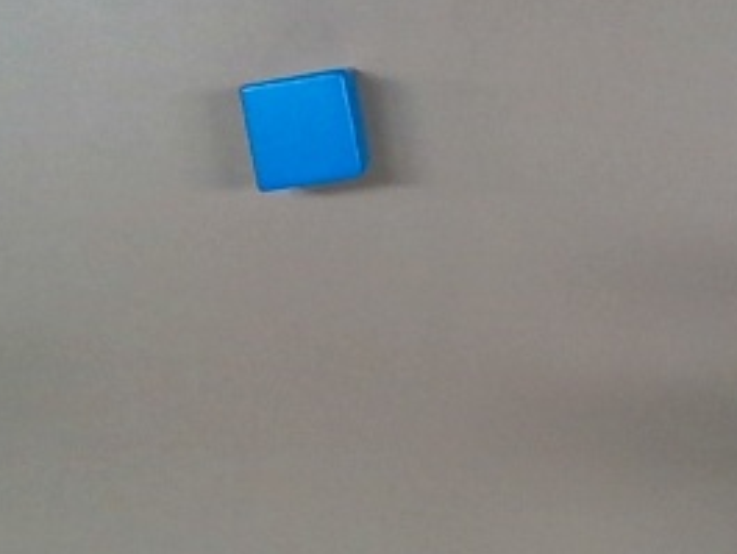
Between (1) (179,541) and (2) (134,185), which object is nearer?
(2) (134,185)

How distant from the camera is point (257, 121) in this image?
49.4 centimetres

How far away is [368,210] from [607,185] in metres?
0.122

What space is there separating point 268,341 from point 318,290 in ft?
0.123

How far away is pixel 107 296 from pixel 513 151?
222 millimetres

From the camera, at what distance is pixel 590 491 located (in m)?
0.570

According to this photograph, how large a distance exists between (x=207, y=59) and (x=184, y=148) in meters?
0.046

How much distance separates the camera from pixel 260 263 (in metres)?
0.560

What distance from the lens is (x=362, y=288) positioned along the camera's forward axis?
558mm

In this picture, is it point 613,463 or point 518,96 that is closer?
point 518,96

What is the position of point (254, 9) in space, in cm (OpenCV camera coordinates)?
(-5.6, -13.3, 53.3)

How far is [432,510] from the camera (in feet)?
1.901

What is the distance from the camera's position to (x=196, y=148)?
0.550 metres

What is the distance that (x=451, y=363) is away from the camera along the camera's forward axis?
562 mm

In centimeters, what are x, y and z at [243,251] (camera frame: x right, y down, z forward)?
(-6.3, -1.4, 55.9)

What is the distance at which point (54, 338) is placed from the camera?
1.895 feet

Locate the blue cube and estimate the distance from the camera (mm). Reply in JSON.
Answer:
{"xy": [304, 132], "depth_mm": 493}
